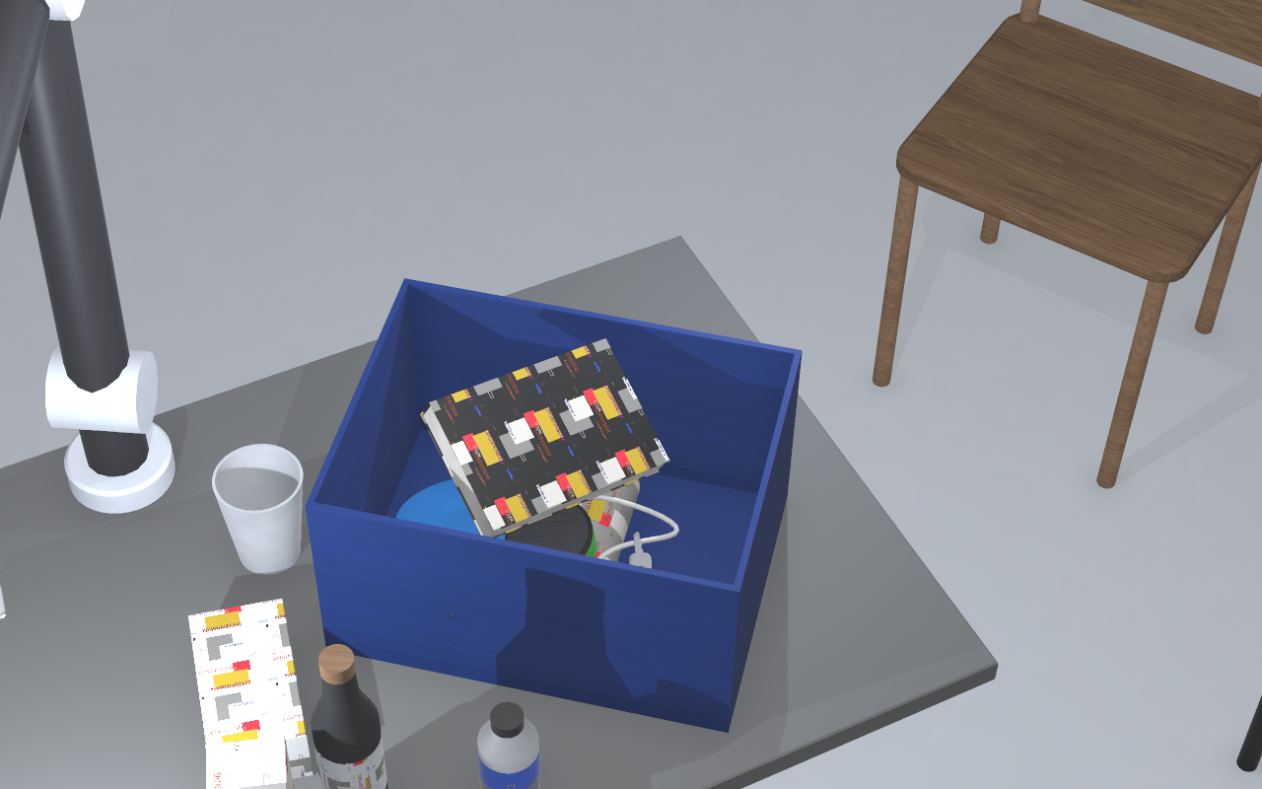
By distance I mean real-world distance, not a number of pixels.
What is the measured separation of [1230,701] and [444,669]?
1.387 meters

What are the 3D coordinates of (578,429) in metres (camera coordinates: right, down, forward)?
(-0.050, 0.033, 2.112)

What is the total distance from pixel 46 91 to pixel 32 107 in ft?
0.076

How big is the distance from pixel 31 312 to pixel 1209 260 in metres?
1.909

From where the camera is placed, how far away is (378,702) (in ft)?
7.051

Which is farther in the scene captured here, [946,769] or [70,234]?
[946,769]

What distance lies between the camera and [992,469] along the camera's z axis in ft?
11.098

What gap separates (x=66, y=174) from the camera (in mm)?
2018

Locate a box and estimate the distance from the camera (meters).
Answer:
(249, 679), 2.084 meters

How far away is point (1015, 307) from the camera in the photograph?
3.614 metres

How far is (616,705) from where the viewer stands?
2.142 meters

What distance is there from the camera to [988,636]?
3175 mm

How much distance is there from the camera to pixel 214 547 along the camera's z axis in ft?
7.456

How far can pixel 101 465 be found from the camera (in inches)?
89.65

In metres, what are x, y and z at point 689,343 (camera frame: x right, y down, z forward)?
(0.057, -0.049, 2.187)

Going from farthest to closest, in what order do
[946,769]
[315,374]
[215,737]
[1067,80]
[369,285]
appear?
[369,285] > [1067,80] > [946,769] > [315,374] > [215,737]

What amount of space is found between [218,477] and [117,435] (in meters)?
0.127

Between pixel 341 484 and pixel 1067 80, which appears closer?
pixel 341 484
